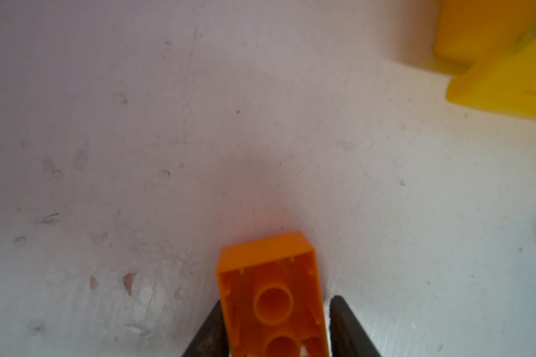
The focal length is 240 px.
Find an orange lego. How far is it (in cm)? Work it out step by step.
Position in the image: (275, 262)
Edge pixels: (226, 326), (323, 313)
Apparent size = √((323 − 226)² + (326 − 313)²) = 98 px
True size ≈ 3.1 cm
Distance = focal length × true size / apparent size = 240 × 3.1 / 98 = 7.6 cm
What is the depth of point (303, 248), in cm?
8.1
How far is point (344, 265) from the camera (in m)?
0.104
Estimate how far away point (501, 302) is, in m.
0.115
